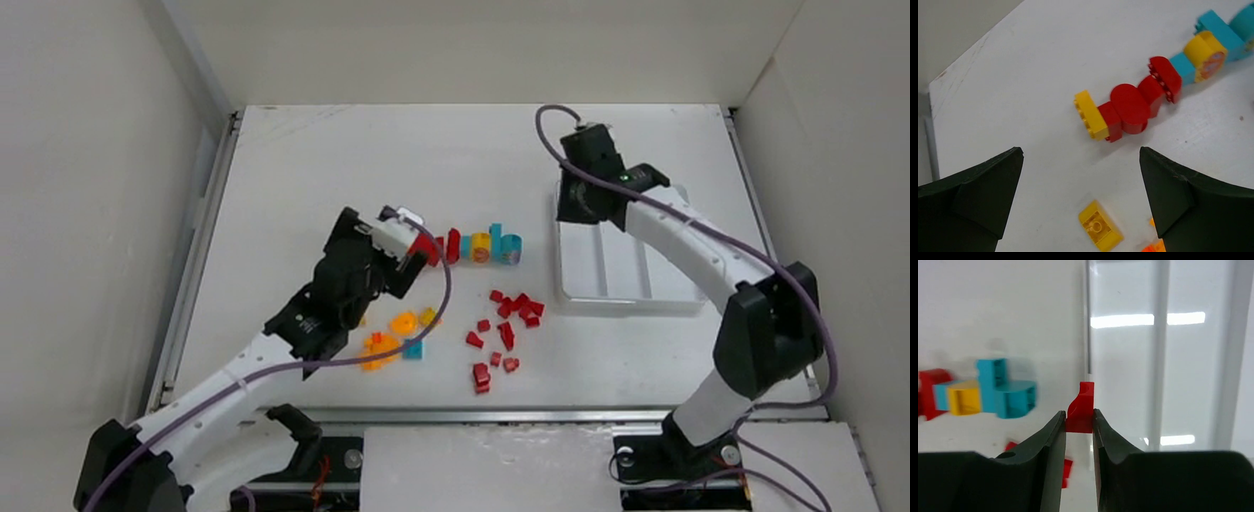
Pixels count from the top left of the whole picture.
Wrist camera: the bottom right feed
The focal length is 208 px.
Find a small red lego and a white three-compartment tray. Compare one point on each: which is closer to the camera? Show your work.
Small red lego: pixel (1083, 401), depth ≈ 14.6 cm
White three-compartment tray: pixel (1128, 338), depth ≈ 24.9 cm
Compare the depths: 14.6 < 24.9
Closer: small red lego
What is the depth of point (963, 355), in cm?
28.2
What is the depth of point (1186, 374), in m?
0.251
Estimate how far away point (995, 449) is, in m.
0.309
